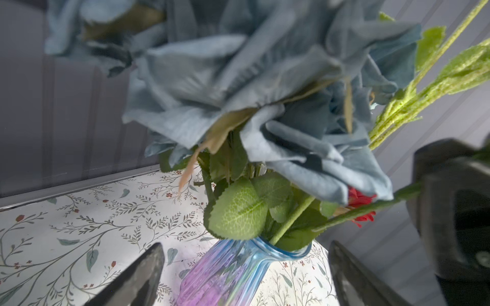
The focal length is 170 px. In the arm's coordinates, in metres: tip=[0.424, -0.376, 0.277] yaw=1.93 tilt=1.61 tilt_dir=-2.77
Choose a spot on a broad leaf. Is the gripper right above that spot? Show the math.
Broad leaf: at (239, 214)
Going straight down, the gripper lands at: (243, 252)
Offset right in the picture ≈ -0.005 m
Offset up in the picture ≈ 0.020 m
Picture right, in the arm's axes = (cos(yaw), sin(yaw)) = (cos(1.93), sin(1.93)) = (-0.352, 0.936)
Picture up, in the arm's axes = (-sin(yaw), cos(yaw)) = (-0.936, -0.352)
Move = offset right × picture right + offset up × picture up = -0.005 × (-0.352, 0.936) + 0.020 × (-0.936, -0.352) = (-0.017, -0.012) m
New position = tip + move = (0.424, -0.376) + (-0.017, -0.012) = (0.407, -0.388) m
Length of the move = √((-0.017)² + (-0.012)²) = 0.021 m
Lined up (within 0.02 m)? 0.021 ≥ 0.02, so no
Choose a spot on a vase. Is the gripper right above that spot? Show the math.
Vase: at (222, 282)
Going straight down, the gripper lands at: (243, 252)
Offset right in the picture ≈ 0.035 m, ignoring height (the point only appears left of the landing spot because of the viewpoint)
Offset up in the picture ≈ 0.066 m, ignoring height (the point only appears below the landing spot because of the viewpoint)
Picture right, in the arm's axes = (cos(yaw), sin(yaw)) = (cos(1.93), sin(1.93)) = (-0.352, 0.936)
Picture up, in the arm's axes = (-sin(yaw), cos(yaw)) = (-0.936, -0.352)
Move = offset right × picture right + offset up × picture up = 0.035 × (-0.352, 0.936) + 0.066 × (-0.936, -0.352) = (-0.074, 0.010) m
New position = tip + move = (0.424, -0.376) + (-0.074, 0.010) = (0.350, -0.366) m
Length of the move = √((-0.074)² + 0.010²) = 0.075 m
Lined up (within 0.02 m)? 0.075 ≥ 0.02, so no
